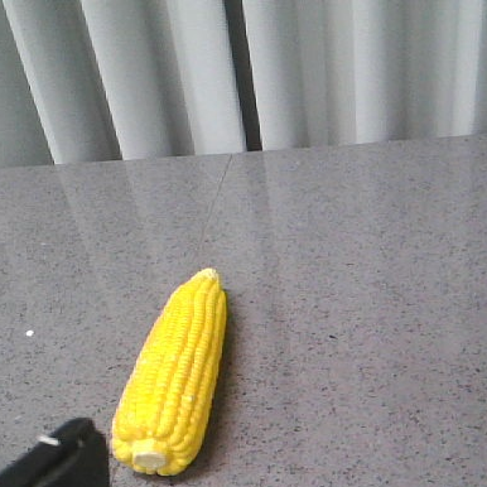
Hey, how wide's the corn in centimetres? 4.8
